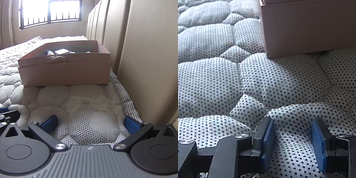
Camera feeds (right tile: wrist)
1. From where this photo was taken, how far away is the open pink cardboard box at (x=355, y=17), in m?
0.208 m.
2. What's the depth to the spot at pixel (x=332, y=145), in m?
0.109 m.
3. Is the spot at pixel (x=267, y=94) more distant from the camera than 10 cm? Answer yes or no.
Yes.
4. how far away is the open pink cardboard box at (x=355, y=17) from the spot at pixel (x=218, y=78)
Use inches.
5.1 in.
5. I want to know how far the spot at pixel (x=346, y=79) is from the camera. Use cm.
20.0 cm.
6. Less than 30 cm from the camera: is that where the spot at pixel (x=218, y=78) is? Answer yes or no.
Yes.
